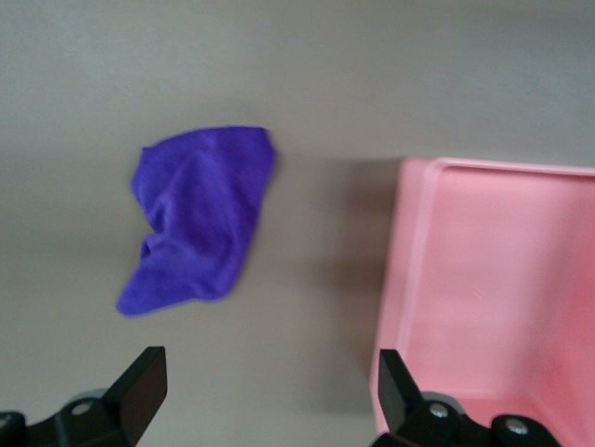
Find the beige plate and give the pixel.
I can't tell, because I don't see any beige plate.

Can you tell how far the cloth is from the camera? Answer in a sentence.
It's roughly 0.373 meters from the lens.

